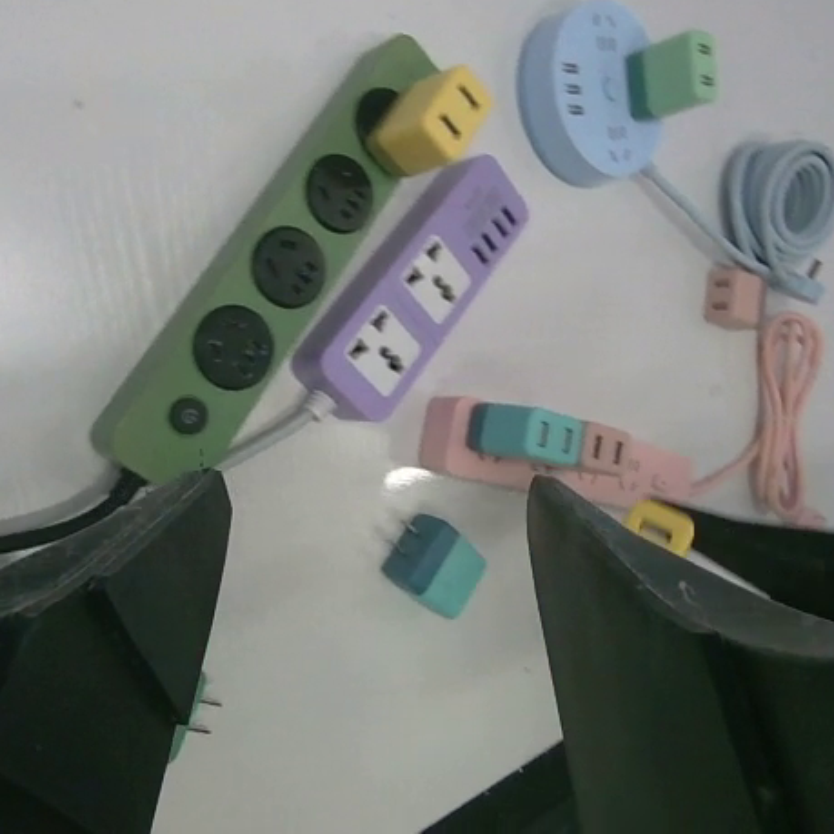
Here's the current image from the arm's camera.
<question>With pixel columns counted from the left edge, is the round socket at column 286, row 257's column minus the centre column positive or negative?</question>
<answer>negative</answer>
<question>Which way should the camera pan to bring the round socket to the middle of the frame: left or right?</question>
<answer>left</answer>
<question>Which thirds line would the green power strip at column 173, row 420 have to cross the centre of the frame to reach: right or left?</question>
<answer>right</answer>
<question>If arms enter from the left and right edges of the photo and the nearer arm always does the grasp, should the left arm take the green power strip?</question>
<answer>yes</answer>
